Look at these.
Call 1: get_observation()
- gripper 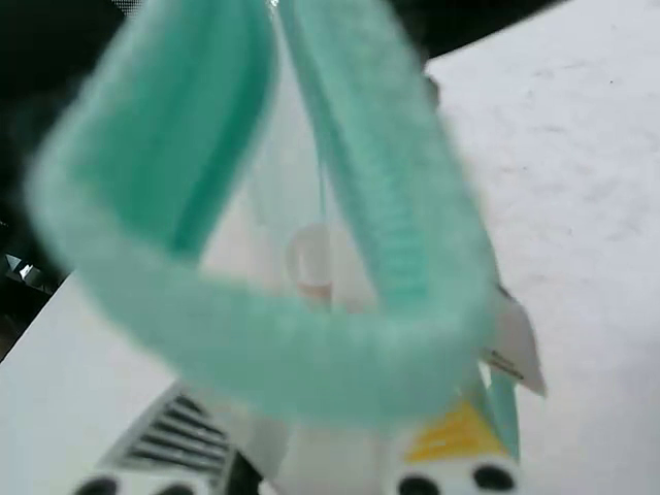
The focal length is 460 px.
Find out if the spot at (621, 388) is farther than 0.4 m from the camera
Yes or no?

no

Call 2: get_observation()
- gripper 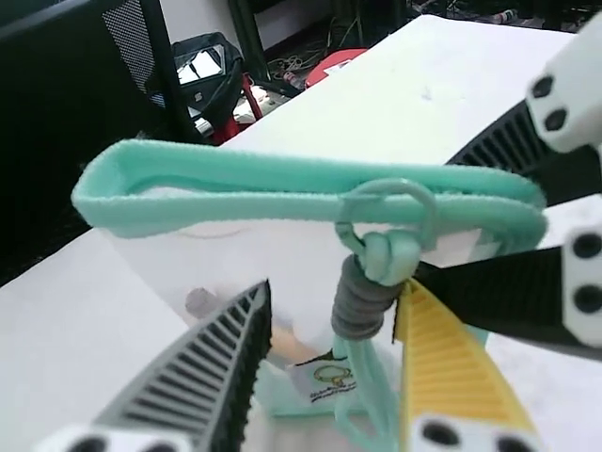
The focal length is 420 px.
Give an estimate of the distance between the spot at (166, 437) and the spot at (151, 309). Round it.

approximately 0.30 m

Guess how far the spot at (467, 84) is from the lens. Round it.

approximately 0.46 m

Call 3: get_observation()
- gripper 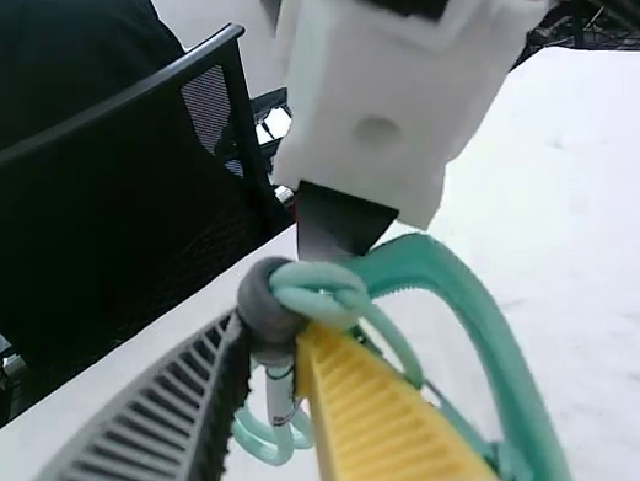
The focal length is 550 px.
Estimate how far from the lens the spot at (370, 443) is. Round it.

approximately 0.08 m

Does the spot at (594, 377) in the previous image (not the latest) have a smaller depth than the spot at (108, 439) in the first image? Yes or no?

yes

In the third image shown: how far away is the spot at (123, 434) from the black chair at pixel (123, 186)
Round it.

approximately 0.61 m

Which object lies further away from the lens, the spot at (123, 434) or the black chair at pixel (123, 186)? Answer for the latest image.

the black chair at pixel (123, 186)

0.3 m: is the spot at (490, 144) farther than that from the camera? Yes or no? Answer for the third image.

yes

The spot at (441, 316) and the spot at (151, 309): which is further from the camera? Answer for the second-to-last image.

the spot at (151, 309)

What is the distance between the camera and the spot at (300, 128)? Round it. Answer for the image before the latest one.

approximately 0.48 m

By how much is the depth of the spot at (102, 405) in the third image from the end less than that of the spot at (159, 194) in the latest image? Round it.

0.31 m

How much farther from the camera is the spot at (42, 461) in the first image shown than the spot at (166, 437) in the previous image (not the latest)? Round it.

0.31 m

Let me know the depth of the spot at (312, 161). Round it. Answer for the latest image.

approximately 0.12 m

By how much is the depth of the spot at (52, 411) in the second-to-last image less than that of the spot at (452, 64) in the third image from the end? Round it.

0.07 m

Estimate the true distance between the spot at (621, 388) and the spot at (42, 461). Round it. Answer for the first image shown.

approximately 0.43 m

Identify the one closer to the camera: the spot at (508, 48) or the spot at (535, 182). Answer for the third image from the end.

the spot at (535, 182)

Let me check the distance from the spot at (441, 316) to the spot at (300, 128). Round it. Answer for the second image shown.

approximately 0.40 m

